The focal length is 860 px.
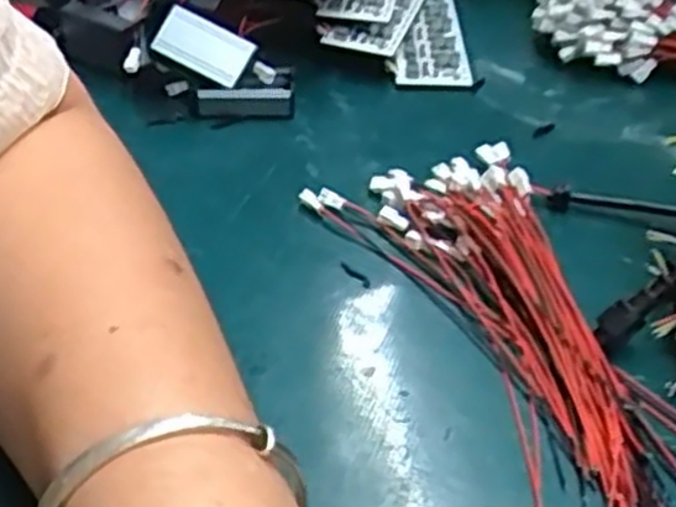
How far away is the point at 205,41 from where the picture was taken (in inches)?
17.44

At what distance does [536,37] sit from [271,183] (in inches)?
7.90

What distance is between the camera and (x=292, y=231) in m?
0.38

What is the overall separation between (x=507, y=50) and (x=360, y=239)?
220mm

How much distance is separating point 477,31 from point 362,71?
0.337ft

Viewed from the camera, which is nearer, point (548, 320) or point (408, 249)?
point (548, 320)

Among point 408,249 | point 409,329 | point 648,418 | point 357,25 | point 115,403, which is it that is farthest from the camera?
point 357,25

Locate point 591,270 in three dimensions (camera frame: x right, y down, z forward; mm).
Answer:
(103, 7, 369)

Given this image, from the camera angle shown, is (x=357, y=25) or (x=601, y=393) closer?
(x=601, y=393)

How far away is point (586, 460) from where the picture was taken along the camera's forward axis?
27.7cm

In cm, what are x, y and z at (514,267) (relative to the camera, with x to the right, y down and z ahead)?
(6.5, 0.5, 33.5)

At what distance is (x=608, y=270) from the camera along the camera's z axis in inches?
14.35

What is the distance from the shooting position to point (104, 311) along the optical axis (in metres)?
0.21

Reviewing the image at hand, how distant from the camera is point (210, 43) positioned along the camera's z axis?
1.456ft

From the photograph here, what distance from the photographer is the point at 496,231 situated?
0.36 m

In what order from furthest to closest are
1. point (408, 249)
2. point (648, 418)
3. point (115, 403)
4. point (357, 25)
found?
point (357, 25) > point (408, 249) > point (648, 418) > point (115, 403)

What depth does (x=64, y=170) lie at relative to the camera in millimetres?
252

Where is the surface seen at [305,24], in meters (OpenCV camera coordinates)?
(-0.019, -0.129, 0.489)

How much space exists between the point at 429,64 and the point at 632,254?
0.578ft

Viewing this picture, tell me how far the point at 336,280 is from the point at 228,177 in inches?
3.36

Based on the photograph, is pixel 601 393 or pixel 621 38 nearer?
pixel 601 393

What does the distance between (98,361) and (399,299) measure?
0.16 m

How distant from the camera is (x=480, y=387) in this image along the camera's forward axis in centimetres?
30.6
